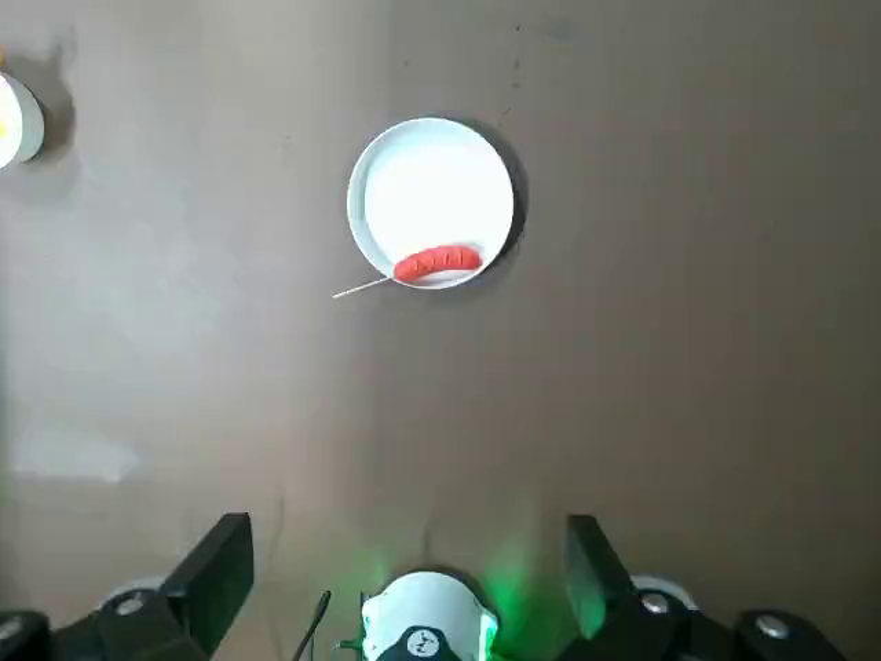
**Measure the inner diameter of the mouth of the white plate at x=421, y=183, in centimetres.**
17.4

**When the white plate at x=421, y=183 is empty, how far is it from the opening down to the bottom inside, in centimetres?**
1.3

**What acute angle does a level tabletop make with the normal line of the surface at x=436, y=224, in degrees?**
89

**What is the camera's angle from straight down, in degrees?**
15

